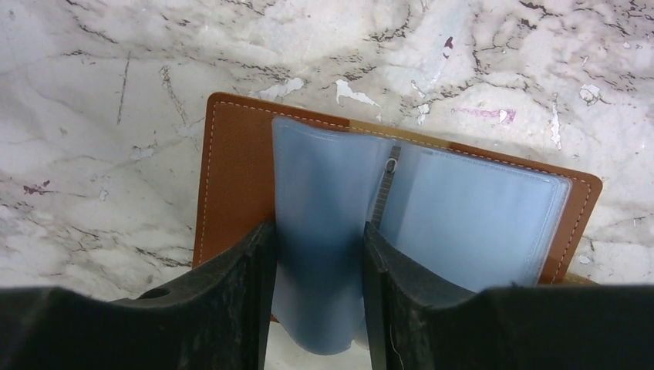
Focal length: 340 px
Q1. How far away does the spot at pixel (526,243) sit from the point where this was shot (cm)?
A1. 14.3 cm

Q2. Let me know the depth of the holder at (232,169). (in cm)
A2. 15.0 cm

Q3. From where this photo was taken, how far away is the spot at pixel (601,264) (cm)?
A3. 15.2 cm

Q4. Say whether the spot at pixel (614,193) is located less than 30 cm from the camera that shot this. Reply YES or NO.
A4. YES

